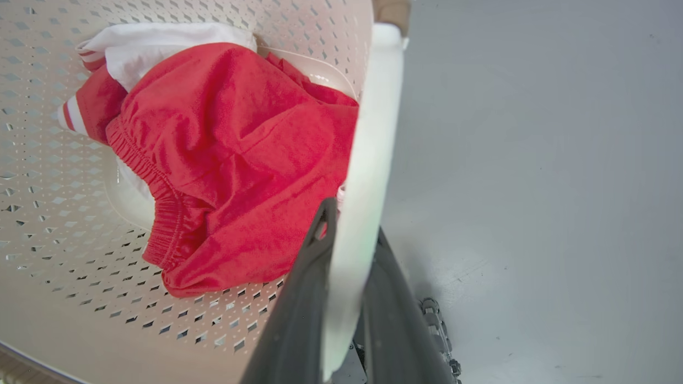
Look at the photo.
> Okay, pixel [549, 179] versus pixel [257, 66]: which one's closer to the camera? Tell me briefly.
It looks like pixel [257, 66] is nearer.
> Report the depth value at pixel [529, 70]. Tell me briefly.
Approximately 43.6 cm.
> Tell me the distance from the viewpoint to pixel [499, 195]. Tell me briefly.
Maybe 46.2 cm.
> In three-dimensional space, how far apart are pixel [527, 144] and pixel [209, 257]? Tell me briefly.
About 50.1 cm.
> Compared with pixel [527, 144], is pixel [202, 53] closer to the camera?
yes
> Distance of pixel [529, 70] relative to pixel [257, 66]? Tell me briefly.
About 44.6 cm apart.
